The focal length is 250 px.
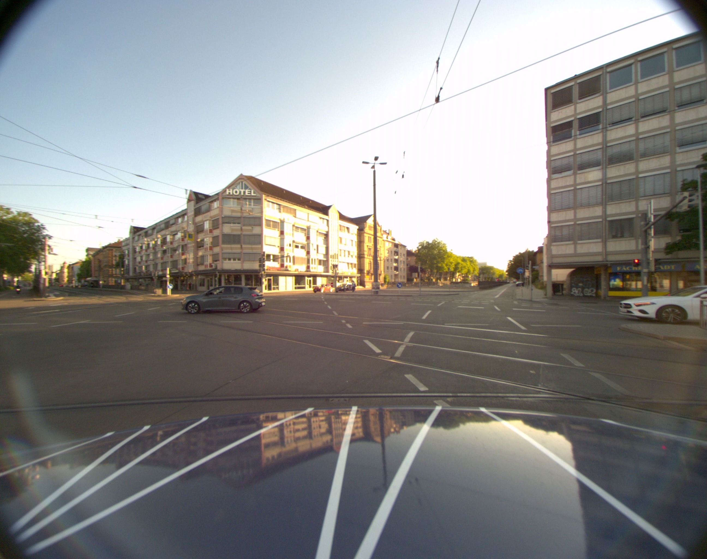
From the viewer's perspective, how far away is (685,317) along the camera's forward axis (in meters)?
8.71

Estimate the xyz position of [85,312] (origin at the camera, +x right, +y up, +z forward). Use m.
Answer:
(-15.40, -1.71, 14.19)

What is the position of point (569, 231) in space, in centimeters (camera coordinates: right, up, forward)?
(1919, 452, 2216)

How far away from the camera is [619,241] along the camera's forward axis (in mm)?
20320

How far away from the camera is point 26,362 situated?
514 cm

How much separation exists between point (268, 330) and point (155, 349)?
3.24m

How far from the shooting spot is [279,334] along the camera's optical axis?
26.4 feet

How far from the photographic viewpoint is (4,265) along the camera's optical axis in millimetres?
56593

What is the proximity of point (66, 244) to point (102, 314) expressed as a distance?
792 inches

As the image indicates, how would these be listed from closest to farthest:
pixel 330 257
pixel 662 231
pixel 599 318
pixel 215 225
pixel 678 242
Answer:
pixel 599 318 < pixel 678 242 < pixel 662 231 < pixel 215 225 < pixel 330 257

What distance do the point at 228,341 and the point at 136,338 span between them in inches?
115

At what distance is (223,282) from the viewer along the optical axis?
41240mm

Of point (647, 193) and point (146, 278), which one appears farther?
point (146, 278)

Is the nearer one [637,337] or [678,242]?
[637,337]

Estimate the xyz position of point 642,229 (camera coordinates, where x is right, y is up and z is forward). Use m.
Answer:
(19.01, 3.48, 16.41)

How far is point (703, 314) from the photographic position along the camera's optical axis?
7249 millimetres

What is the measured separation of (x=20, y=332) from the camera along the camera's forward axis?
832 cm

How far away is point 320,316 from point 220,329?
450 centimetres

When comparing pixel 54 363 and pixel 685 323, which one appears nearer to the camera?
pixel 54 363

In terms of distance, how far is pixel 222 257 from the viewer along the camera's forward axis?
40.6m

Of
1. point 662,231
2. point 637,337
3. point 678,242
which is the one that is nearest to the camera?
point 637,337

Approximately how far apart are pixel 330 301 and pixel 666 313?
17.0 meters

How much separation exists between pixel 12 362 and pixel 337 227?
55.3 m
